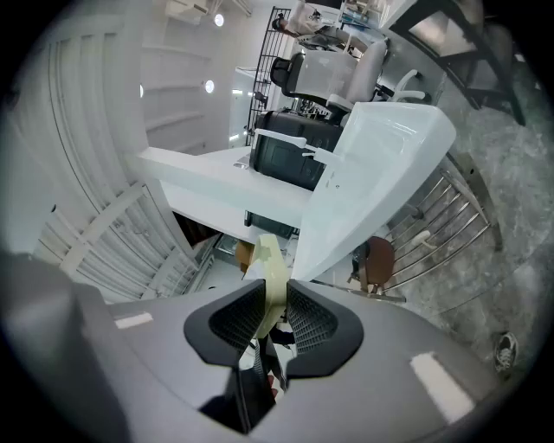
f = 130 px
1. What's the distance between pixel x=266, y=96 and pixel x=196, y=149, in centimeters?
342.4 centimeters
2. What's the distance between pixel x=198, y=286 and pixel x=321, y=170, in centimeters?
441.3 centimeters
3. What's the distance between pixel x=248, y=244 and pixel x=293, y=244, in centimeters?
97.3 centimeters
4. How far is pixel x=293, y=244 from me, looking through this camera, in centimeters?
100.3 centimeters
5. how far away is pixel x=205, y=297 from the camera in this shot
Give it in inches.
2.7 inches
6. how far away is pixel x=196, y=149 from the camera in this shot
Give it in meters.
4.607 meters
